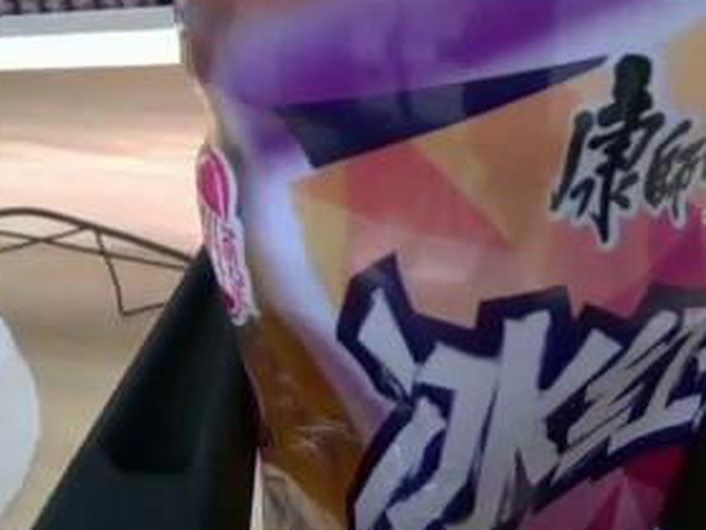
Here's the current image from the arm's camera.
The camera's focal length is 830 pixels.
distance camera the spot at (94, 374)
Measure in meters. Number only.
0.44
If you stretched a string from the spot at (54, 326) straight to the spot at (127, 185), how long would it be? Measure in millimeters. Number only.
129
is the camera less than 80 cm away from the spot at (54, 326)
yes
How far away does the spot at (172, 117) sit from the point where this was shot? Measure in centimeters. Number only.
56
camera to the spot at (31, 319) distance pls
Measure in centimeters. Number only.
51
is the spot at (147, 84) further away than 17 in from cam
yes
